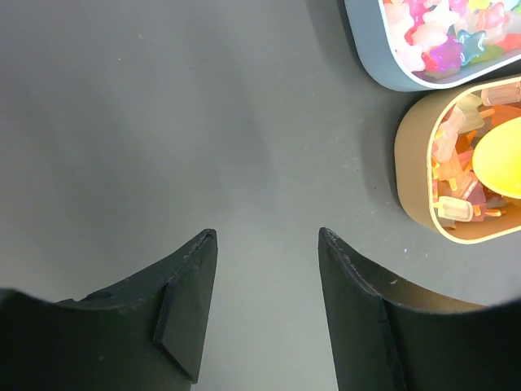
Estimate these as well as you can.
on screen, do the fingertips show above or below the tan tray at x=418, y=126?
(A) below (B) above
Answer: A
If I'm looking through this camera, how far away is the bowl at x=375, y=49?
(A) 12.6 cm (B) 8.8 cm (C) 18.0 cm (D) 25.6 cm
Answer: C
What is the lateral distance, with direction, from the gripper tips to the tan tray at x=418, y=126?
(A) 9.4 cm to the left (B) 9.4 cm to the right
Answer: B
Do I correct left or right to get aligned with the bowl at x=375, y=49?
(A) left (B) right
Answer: B
